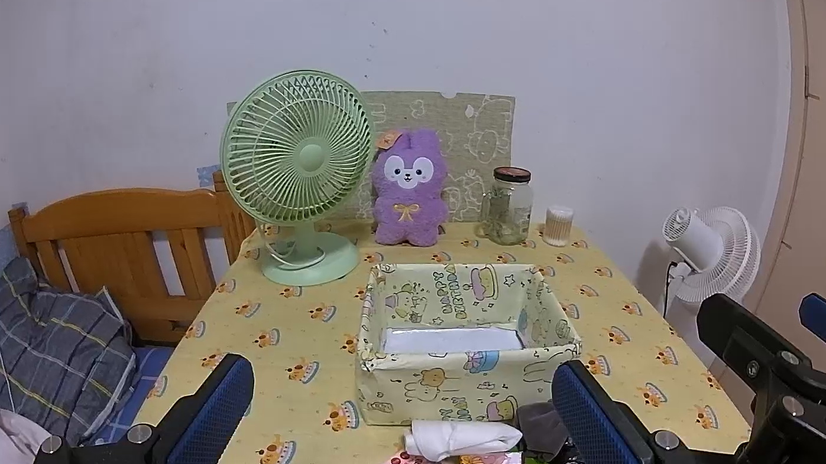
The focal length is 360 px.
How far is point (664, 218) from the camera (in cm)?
80.4
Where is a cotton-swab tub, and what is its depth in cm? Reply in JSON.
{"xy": [560, 224], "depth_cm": 67.2}
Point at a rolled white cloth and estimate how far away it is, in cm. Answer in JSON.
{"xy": [459, 438], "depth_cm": 24.9}
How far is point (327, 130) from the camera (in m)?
0.450
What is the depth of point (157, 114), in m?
0.640
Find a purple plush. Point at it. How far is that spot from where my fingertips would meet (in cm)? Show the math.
Where the fingertips would meet: pixel (400, 348), depth ~ 13.1 cm
Purple plush: pixel (409, 195), depth ~ 65.6 cm
Forward = object depth - fingertip depth = 65.6 - 13.1 = 52.5 cm
Right of the fingertips ~ 1.6 cm
Down from the fingertips ~ -14.1 cm
Total distance = sqrt(forward**2 + right**2 + down**2) = sqrt(52.5**2 + 1.6**2 + (-14.1)**2) = 54.4 cm
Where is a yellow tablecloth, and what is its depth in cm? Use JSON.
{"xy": [291, 373], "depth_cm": 38.9}
